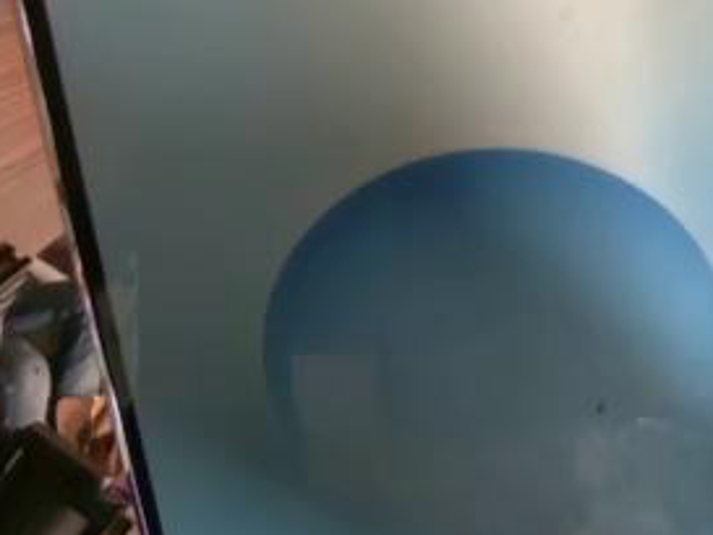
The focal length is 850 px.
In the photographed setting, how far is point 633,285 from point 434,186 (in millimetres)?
19

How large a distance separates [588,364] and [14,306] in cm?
60.4

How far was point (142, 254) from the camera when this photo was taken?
7.3 centimetres

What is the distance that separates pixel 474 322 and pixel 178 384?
1.06 inches

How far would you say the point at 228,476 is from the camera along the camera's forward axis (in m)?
0.081

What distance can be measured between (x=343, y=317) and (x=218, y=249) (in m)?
0.012

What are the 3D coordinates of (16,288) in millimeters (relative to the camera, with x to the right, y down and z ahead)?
(-230, 15, 620)

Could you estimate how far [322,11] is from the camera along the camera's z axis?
6.3 cm

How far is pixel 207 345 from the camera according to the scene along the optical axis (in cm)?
7.6

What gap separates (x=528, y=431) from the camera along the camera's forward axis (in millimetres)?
75

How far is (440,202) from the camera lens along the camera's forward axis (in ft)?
0.224

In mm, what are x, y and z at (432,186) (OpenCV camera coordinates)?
(6, -6, 68)

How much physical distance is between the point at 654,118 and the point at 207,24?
0.112ft

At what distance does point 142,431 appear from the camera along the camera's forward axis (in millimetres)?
79

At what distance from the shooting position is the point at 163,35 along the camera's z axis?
0.066 meters

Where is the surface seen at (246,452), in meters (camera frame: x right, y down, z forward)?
(-0.010, 0.017, 0.079)

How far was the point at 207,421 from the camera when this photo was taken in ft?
0.258
